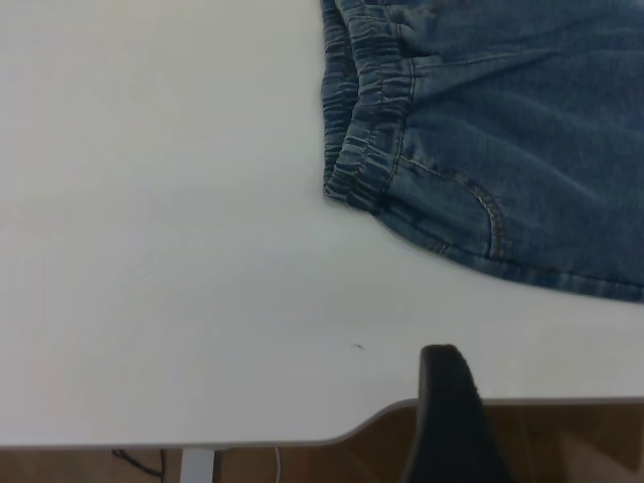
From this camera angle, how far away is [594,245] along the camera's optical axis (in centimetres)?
43.5

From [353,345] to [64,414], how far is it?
7.32 inches

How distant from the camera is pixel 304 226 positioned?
457mm

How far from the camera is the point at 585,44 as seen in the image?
492 mm

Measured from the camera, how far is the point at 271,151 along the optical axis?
492 mm

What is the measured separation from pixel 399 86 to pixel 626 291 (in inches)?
8.69

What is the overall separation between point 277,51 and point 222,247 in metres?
0.196

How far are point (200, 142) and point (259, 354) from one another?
190 mm

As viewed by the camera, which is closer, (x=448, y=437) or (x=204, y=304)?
(x=448, y=437)

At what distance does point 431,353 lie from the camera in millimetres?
122

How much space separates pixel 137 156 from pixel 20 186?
3.55 inches

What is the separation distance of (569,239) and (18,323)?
38.3 cm

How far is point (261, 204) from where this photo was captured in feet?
1.536

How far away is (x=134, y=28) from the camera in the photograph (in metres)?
0.553

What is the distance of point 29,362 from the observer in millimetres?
406

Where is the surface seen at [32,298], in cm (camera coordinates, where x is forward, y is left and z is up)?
(43.1, 20.5, -3.4)

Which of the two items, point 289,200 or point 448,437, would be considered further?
point 289,200

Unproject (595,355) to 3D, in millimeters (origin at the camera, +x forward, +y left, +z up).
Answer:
(401, -172, -69)

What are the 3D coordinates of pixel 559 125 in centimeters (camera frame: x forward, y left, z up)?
(47.0, -17.5, 9.4)

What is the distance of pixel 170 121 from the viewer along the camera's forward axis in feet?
1.668

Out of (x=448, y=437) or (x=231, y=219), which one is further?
(x=231, y=219)
